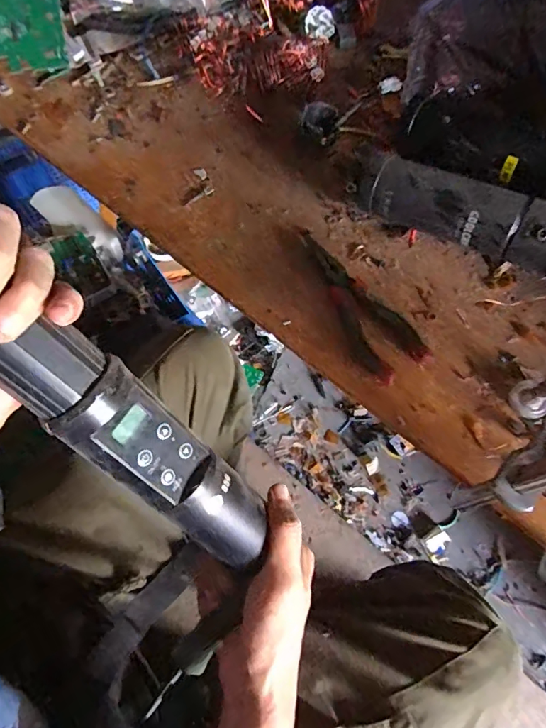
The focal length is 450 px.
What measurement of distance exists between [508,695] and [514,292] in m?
0.371

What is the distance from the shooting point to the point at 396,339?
378 millimetres

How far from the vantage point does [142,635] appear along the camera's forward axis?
1.392ft

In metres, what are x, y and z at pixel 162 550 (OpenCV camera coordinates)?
(-0.113, 0.191, 0.466)

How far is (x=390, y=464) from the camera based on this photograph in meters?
1.053

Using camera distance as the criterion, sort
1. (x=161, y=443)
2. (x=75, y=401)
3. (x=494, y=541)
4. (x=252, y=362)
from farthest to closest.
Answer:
(x=252, y=362)
(x=494, y=541)
(x=161, y=443)
(x=75, y=401)

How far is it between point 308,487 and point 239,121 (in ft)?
2.520

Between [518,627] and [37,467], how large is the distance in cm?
98.4

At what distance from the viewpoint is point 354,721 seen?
39.4 cm

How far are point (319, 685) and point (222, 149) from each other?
52.7 centimetres

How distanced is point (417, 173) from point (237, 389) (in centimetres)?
35.3

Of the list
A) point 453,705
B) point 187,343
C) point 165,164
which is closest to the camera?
point 453,705

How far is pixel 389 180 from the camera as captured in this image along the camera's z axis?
0.385m

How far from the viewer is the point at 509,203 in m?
0.357

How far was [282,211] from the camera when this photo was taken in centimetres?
44.0

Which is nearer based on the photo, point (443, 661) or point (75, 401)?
point (75, 401)

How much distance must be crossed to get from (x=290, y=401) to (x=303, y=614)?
2.699 feet

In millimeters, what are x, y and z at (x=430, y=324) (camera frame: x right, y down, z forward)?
(134, -33, 386)

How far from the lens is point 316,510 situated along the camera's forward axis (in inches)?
39.19

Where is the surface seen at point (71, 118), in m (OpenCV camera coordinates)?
(-0.225, -0.274, 0.507)

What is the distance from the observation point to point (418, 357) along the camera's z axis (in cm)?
37.1

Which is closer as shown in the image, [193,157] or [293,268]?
[293,268]

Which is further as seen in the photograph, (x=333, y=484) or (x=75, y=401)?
(x=333, y=484)
